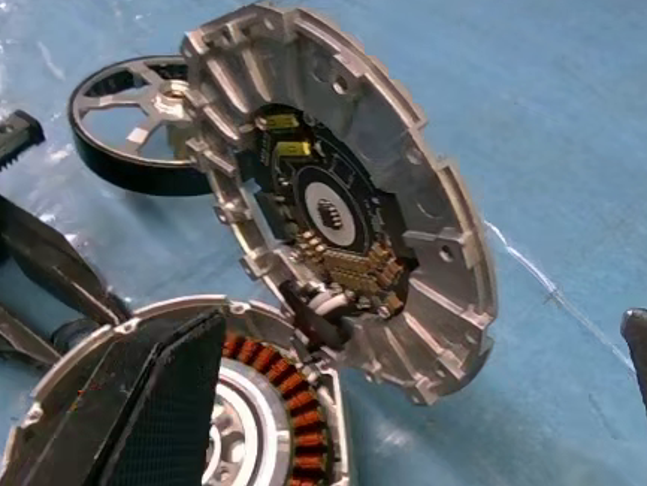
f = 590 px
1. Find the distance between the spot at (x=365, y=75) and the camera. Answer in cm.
9.8 cm
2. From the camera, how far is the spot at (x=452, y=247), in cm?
10.2 cm
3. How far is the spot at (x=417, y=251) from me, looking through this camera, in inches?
4.4 in
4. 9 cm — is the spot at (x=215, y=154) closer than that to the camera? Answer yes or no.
no
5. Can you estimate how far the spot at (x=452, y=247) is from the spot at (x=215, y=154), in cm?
7.9 cm
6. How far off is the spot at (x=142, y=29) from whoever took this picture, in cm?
35.3 cm
